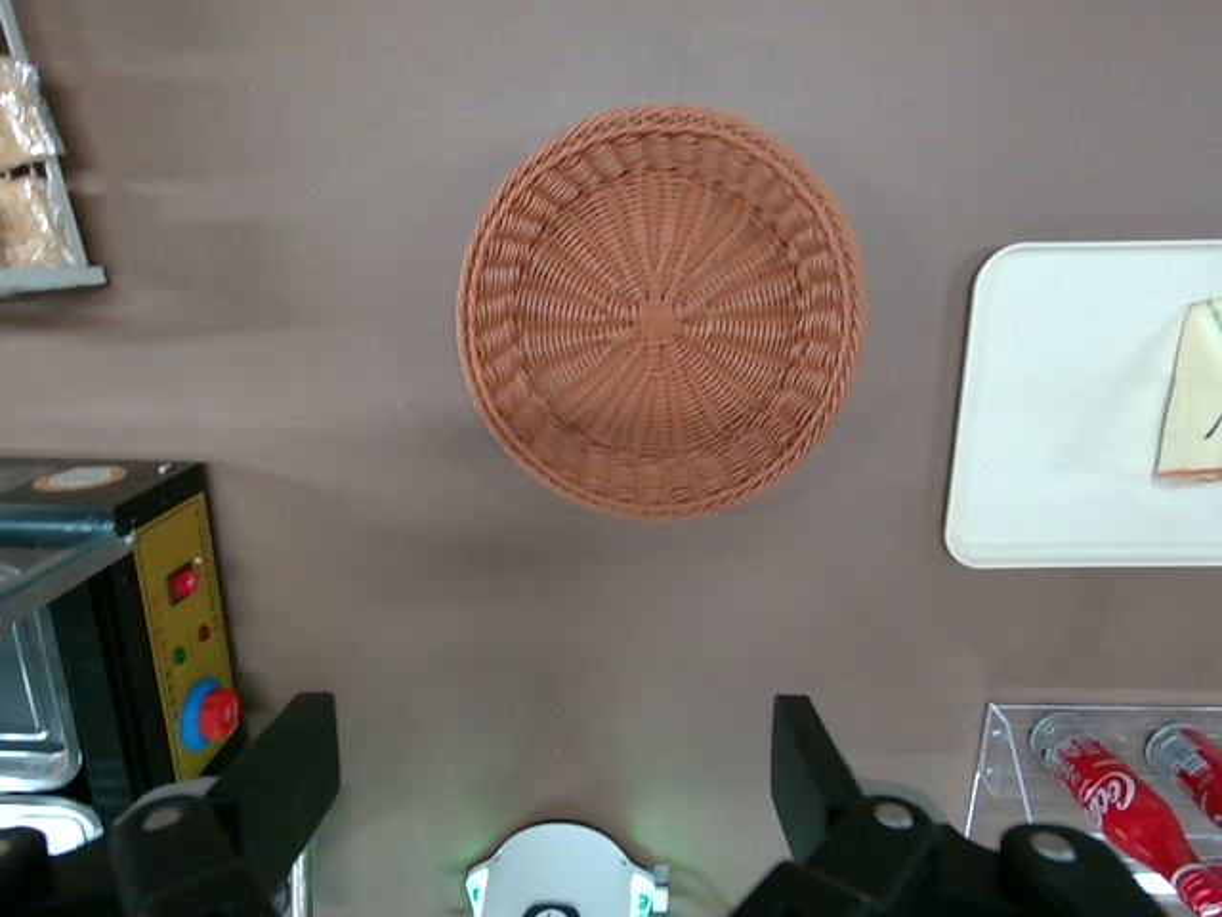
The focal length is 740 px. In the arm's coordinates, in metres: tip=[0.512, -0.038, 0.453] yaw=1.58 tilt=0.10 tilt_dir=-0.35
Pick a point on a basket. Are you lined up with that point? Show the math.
Basket: at (659, 312)
Where the gripper would land: (617, 390)
Offset right in the picture ≈ 0.033 m
Offset up in the picture ≈ 0.061 m
Picture right, in the arm's axes = (cos(yaw), sin(yaw)) = (cos(1.58), sin(1.58)) = (-0.009, 1.000)
Picture up, in the arm's axes = (-sin(yaw), cos(yaw)) = (-1.000, -0.009)
Move = offset right * picture right + offset up * picture up = 0.033 * (-0.009, 1.000) + 0.061 * (-1.000, -0.009) = (-0.061, 0.032) m
Goal = tip + move = (0.512, -0.038) + (-0.061, 0.032) = (0.451, -0.006) m
Distance to move = sqrt((-0.061)^2 + 0.032^2) = 0.069 m
Lined up (within 0.02 m)? 0.069 >= 0.02, so no
